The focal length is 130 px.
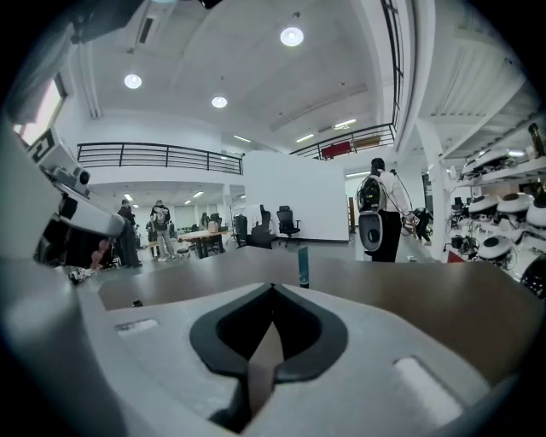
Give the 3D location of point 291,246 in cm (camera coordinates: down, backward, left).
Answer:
(67.2, -348.6, -45.0)

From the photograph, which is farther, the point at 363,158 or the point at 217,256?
the point at 363,158

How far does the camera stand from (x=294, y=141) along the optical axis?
765.4cm

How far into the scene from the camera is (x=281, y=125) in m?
6.05

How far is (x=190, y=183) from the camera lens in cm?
408.7

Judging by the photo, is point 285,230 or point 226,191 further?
point 226,191

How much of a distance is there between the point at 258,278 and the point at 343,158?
16.832 ft

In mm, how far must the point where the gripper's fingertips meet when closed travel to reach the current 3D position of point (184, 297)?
342

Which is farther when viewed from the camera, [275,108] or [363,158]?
[275,108]

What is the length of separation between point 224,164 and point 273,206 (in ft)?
9.26

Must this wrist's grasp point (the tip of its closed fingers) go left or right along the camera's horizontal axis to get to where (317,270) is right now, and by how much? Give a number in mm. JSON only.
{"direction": "right", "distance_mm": 153}

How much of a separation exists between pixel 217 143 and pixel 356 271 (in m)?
6.30

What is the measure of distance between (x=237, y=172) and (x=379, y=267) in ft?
20.00

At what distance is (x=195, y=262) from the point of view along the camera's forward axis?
0.58 metres

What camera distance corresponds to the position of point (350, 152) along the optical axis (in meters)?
4.13

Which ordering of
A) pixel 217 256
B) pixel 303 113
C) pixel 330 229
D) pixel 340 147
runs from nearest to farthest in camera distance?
pixel 217 256 → pixel 330 229 → pixel 340 147 → pixel 303 113

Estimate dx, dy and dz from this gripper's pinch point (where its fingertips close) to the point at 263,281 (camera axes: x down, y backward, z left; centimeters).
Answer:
(13.1, -27.1, 2.9)

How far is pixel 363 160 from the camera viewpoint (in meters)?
3.67

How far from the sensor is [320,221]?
3.50 metres

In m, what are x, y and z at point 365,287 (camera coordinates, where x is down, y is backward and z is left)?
(0.167, -0.268, -0.231)

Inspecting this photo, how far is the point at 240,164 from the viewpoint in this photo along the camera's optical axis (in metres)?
5.53

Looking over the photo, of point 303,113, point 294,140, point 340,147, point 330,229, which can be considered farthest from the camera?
point 294,140

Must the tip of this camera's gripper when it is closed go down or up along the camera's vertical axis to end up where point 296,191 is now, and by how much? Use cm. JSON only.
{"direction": "up", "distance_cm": 97.4}

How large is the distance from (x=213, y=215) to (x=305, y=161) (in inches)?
125.20

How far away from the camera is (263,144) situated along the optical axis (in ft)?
22.12

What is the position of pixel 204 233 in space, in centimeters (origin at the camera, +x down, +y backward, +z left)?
(20.2, -206.9, 122.5)

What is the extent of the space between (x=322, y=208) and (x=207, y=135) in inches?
209.74
